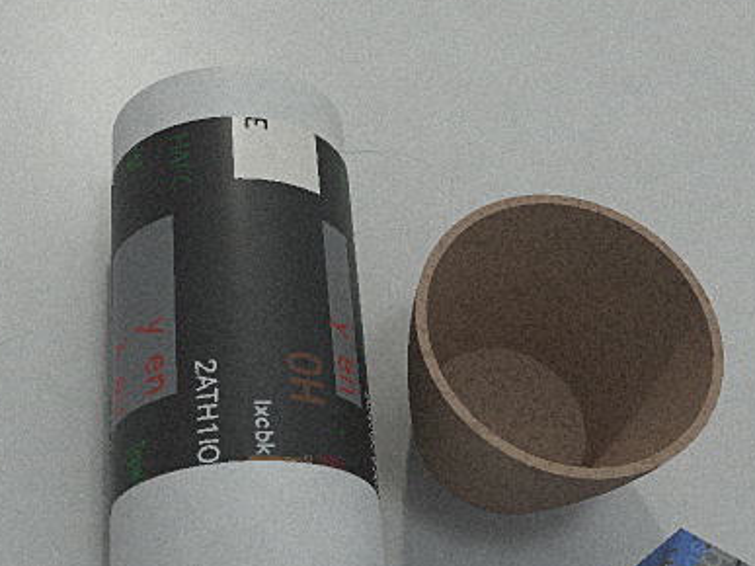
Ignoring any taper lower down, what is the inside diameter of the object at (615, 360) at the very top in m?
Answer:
0.068 m
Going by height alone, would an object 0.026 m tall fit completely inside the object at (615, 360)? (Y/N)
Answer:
Y
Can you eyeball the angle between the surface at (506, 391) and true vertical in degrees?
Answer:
90°
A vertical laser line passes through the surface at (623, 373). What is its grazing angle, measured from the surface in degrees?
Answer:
14°
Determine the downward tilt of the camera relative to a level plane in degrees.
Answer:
58°
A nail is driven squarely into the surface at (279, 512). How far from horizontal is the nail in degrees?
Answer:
85°
